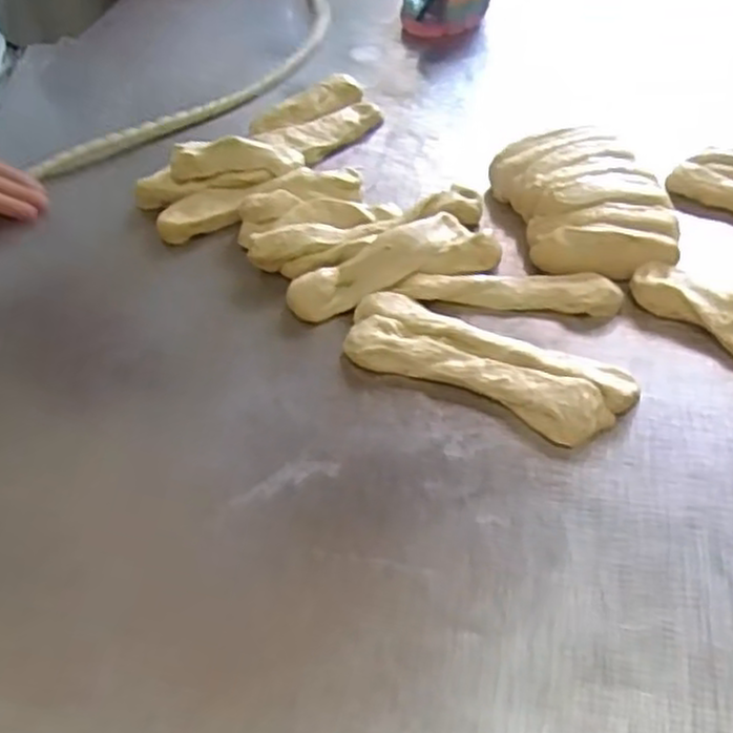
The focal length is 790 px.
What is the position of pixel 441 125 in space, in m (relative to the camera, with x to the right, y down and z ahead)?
(0.075, -0.240, 0.786)

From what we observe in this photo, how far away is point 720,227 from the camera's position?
0.65m

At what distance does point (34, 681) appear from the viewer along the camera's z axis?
434mm

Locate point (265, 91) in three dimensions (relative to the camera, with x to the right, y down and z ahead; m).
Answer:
(-0.107, -0.291, 0.842)

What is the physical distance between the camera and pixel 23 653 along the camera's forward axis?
0.44m

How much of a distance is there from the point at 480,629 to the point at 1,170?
0.58 m

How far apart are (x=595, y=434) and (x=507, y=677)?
16.7 cm

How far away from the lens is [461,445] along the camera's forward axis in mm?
513

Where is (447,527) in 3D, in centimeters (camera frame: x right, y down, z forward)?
(4.9, 9.7, 47.4)

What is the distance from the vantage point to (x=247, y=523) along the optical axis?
0.49 m

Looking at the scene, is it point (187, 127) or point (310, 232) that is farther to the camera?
point (187, 127)

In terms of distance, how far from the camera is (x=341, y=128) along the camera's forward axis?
2.525ft

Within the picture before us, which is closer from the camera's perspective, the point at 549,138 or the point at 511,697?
the point at 511,697

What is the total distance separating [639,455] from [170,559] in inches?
11.64

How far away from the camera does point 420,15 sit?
2.974ft

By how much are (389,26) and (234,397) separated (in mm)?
604

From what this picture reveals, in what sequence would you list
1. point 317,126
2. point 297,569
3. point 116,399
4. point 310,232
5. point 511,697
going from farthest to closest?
point 317,126
point 310,232
point 116,399
point 297,569
point 511,697

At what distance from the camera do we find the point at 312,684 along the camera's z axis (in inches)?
16.56

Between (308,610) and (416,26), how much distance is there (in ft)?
2.38

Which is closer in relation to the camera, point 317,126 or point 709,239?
point 709,239

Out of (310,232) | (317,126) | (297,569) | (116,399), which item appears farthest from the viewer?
(317,126)

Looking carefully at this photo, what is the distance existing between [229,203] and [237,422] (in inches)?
9.17

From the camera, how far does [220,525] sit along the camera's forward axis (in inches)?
19.25
